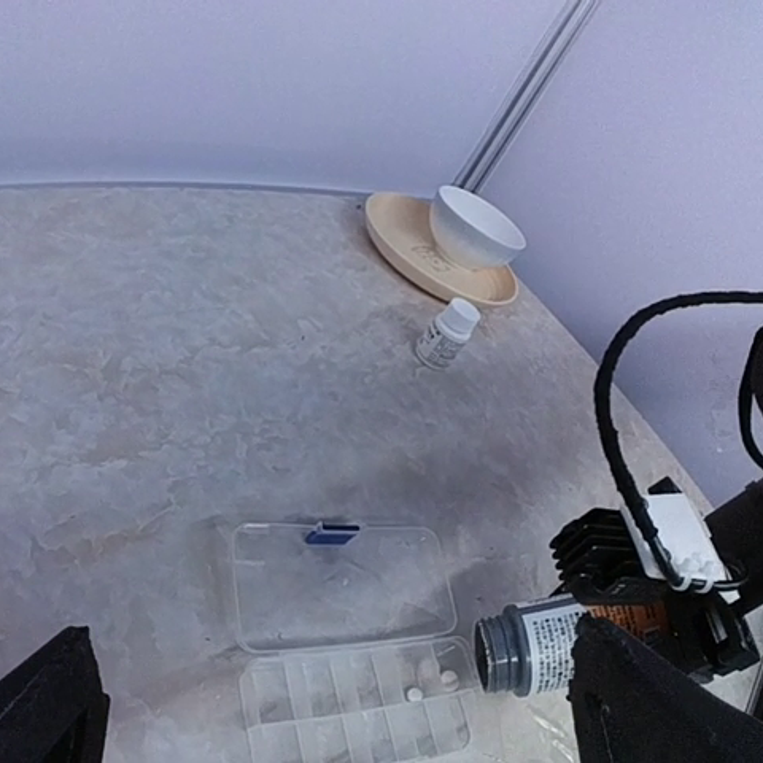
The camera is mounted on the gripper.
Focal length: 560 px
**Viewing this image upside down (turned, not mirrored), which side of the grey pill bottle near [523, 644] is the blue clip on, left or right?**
right

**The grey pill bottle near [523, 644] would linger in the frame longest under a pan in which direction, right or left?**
right

